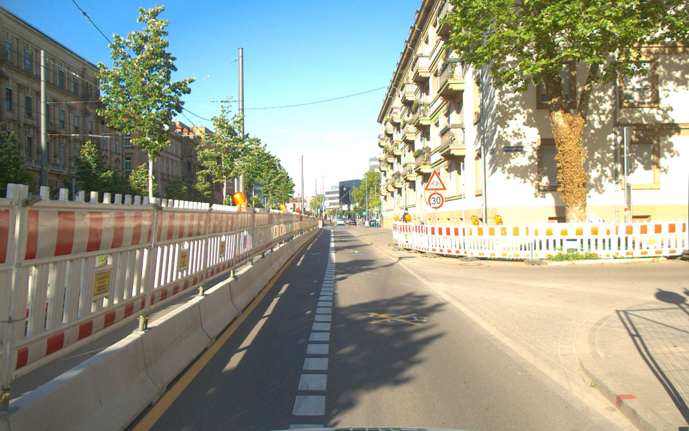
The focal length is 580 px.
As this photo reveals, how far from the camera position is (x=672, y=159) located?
23.7 meters

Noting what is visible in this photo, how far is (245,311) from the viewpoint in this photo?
932 centimetres

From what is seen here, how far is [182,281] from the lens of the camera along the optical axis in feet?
19.9

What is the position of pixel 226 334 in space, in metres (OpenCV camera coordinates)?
(-1.61, 1.52, 7.57)

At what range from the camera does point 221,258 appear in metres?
8.16

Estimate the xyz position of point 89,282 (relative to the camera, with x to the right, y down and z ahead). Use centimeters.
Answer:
(-167, 43, 371)

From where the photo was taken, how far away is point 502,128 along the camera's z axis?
2358 centimetres

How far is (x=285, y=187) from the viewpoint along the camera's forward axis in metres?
54.4

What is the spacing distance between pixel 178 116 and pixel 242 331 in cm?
943

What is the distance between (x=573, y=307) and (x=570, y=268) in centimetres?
660

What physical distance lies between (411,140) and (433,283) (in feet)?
117

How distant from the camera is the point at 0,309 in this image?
2.74 metres

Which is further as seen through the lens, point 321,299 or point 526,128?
point 526,128

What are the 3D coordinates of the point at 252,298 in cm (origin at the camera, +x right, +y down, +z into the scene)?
(-172, 145, 1025)

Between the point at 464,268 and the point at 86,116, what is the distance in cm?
6212

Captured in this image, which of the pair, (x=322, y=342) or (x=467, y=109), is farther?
(x=467, y=109)

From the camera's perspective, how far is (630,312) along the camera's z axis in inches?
347

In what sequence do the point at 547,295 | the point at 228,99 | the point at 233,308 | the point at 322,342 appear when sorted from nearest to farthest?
the point at 322,342 → the point at 233,308 → the point at 547,295 → the point at 228,99

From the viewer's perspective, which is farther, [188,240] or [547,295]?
[547,295]

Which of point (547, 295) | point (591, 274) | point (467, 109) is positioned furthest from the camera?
point (467, 109)

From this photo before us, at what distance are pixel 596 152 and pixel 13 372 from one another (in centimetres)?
2405

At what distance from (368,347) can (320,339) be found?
74 cm

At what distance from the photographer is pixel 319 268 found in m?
17.3
